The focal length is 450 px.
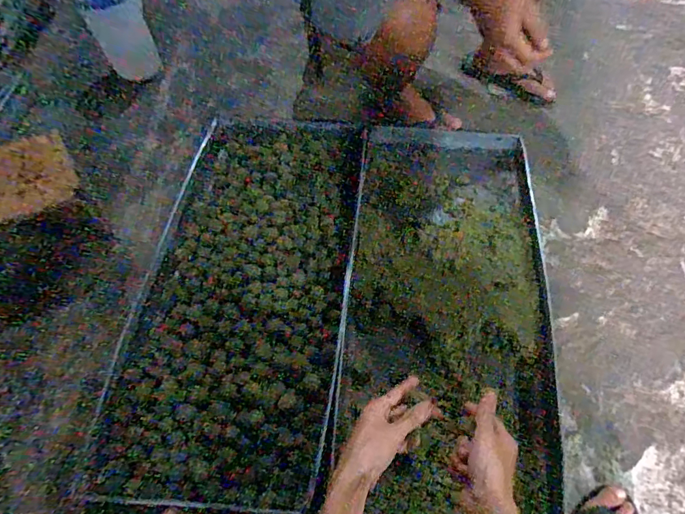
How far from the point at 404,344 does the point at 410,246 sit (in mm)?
196

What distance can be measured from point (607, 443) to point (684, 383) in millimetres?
191

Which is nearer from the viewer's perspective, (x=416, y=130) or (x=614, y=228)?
(x=614, y=228)

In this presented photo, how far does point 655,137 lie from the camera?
40.32 inches

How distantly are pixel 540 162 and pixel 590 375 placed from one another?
496mm

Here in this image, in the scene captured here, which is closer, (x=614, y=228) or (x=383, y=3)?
(x=614, y=228)

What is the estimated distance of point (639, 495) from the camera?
2.079 ft

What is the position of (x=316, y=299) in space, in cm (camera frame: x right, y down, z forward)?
(-4.4, 8.0, 83.8)

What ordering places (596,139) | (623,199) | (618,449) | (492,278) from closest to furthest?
(618,449) < (492,278) < (623,199) < (596,139)

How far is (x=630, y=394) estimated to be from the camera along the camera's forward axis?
711 mm

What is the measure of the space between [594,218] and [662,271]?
172 millimetres

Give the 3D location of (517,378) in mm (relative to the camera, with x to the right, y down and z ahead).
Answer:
(301, 209, 722)

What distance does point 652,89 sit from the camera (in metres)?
1.109

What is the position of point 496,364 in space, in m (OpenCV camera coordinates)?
(0.273, 0.190, 0.745)

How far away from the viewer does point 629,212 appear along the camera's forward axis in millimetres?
914

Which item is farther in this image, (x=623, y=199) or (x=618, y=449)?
(x=623, y=199)

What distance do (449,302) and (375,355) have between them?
171 millimetres

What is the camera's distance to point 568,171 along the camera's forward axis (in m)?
0.980

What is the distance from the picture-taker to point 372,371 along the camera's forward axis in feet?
2.507

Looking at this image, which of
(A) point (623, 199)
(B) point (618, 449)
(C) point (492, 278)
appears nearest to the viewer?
(B) point (618, 449)

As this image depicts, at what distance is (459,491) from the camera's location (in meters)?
0.462

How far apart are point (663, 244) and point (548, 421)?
1.607 feet

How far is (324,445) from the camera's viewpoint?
678 millimetres
